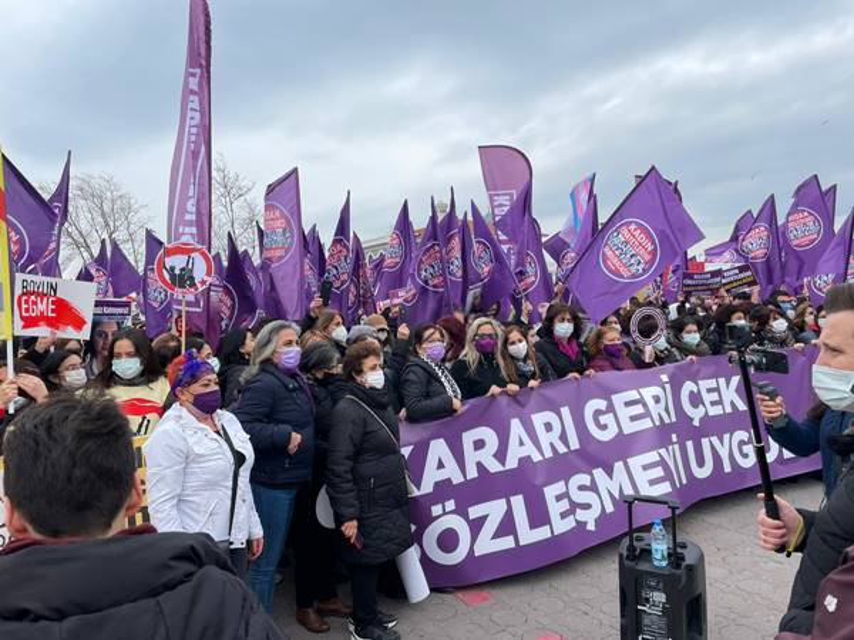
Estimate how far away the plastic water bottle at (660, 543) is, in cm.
311.5
